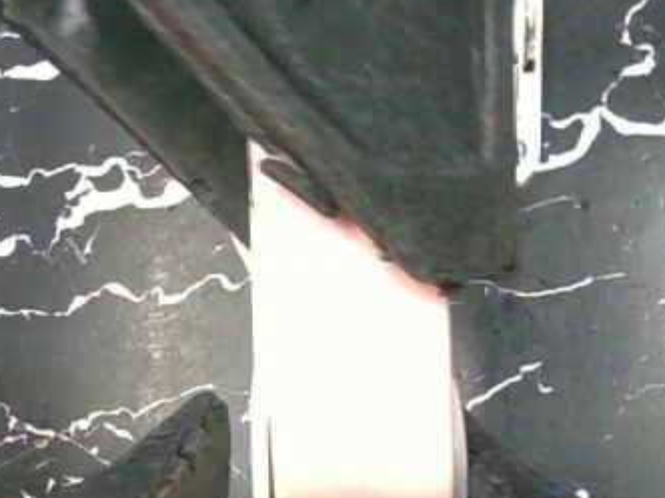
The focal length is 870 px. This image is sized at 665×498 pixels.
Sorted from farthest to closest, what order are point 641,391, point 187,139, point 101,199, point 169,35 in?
point 101,199 > point 641,391 > point 187,139 > point 169,35

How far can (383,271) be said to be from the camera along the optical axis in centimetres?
9.8

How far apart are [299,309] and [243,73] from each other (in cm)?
2.7

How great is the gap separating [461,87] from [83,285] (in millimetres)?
249

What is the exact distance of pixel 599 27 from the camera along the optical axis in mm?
292

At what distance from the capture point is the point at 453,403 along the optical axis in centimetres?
10.2

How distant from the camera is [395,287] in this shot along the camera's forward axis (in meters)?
0.099

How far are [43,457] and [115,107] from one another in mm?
214

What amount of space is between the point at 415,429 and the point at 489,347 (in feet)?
0.610

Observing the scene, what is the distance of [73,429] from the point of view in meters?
0.306

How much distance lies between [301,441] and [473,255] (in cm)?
2.9

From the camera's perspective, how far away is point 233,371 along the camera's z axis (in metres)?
0.298

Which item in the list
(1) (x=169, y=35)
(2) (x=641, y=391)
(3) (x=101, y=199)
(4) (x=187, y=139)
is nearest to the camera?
(1) (x=169, y=35)

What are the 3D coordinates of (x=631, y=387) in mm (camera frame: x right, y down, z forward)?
(94, 43, 268)

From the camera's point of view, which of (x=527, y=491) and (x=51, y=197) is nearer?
(x=527, y=491)

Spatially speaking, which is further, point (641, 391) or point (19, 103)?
point (19, 103)

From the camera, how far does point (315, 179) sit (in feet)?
0.307

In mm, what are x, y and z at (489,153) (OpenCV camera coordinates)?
(17, -10, 93)

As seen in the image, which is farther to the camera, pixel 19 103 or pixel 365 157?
pixel 19 103

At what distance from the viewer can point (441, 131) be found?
92mm

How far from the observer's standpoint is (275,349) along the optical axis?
0.322 ft

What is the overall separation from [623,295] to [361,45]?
0.685ft

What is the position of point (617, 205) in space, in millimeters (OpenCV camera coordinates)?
(92, -14, 280)
